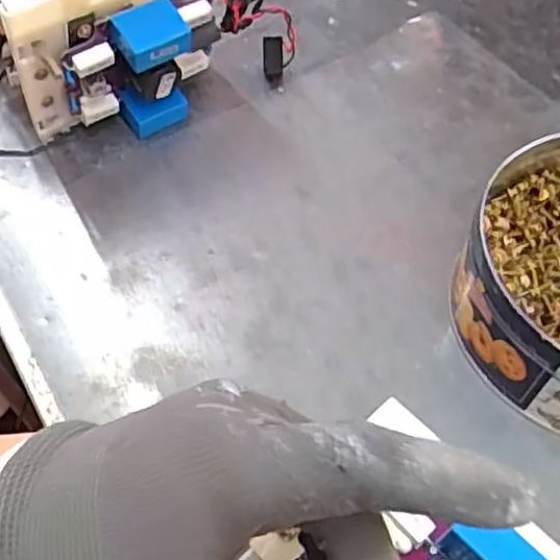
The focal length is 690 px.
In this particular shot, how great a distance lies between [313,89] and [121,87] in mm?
129

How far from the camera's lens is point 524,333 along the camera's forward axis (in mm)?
302

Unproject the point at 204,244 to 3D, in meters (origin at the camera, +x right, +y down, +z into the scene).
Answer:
(-0.044, -0.021, 0.397)

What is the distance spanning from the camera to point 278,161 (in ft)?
1.42

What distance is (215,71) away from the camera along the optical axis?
18.67 inches

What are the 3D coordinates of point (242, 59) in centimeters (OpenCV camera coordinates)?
(-2.7, -15.4, 48.5)

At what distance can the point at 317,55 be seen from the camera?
1.583 ft

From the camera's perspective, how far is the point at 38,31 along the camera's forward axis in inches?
14.09

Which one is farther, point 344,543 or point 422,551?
point 422,551

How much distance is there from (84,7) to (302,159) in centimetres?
15.4

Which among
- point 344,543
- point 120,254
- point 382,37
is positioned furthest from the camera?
point 382,37

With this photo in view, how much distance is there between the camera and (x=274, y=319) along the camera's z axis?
1.191ft

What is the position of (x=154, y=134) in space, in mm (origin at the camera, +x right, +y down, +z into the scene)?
(-82, -95, 446)

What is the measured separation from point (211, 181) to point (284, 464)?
283 mm

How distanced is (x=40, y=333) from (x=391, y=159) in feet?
0.77

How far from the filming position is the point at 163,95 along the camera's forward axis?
421 millimetres

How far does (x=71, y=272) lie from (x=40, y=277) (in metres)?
0.02

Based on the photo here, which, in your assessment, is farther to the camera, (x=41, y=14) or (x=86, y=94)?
(x=86, y=94)

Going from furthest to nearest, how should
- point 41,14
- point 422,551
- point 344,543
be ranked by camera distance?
point 41,14 > point 422,551 > point 344,543

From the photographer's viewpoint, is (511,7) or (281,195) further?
(511,7)

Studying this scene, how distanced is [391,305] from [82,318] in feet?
0.55

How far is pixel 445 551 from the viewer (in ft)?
0.87

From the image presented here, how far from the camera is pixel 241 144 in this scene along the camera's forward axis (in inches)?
17.35
